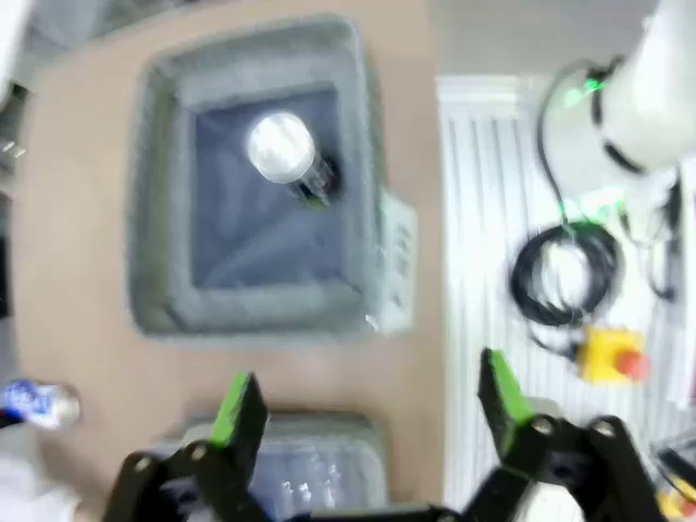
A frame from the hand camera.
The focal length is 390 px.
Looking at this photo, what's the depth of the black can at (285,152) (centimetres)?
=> 26.6 centimetres
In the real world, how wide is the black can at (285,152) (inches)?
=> 1.6 inches
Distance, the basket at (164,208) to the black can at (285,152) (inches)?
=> 7.3 inches
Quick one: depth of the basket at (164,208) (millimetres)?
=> 378 millimetres
